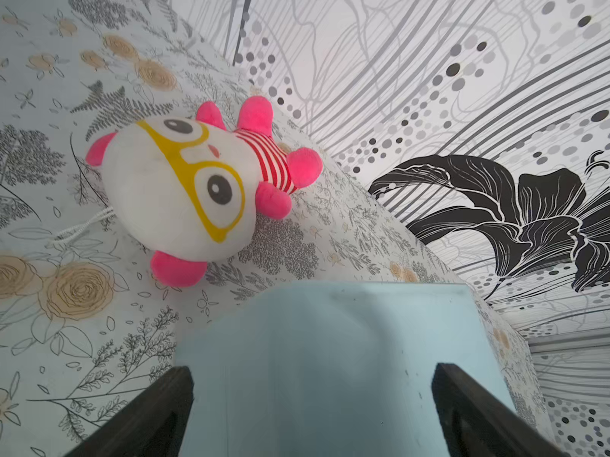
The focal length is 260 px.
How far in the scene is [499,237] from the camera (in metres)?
0.509

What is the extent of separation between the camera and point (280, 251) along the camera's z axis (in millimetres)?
309

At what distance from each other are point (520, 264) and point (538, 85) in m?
0.362

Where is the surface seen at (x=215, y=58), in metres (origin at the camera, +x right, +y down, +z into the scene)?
(-0.130, -0.231, 0.376)

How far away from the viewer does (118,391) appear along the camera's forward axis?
178mm

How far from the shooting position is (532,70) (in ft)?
1.061

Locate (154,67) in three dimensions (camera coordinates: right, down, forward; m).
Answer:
(-0.176, -0.176, 0.305)

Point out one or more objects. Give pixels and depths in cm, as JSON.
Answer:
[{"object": "pink plush toy", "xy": [192, 185], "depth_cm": 18.7}]

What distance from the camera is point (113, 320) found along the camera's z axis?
7.54 inches

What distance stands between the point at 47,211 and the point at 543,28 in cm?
52.0

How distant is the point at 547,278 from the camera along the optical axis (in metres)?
0.556

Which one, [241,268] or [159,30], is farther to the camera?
[159,30]

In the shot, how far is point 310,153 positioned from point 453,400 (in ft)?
0.802

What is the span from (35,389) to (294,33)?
41.8 centimetres

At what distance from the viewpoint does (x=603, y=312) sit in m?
0.585

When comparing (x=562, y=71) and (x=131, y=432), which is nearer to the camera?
(x=131, y=432)

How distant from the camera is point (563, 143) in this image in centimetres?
37.3

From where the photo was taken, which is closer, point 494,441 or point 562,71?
point 494,441
